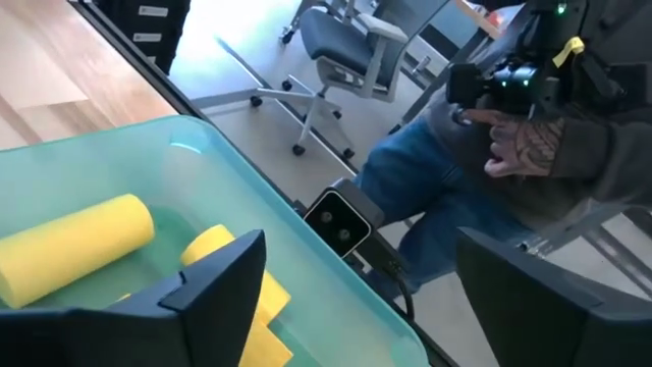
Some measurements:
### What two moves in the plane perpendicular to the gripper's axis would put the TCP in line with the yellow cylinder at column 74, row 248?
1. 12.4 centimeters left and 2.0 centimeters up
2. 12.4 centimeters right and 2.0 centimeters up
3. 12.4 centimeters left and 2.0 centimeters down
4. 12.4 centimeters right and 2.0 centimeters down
3

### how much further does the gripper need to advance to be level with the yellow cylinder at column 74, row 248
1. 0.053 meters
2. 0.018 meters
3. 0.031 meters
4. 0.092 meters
3

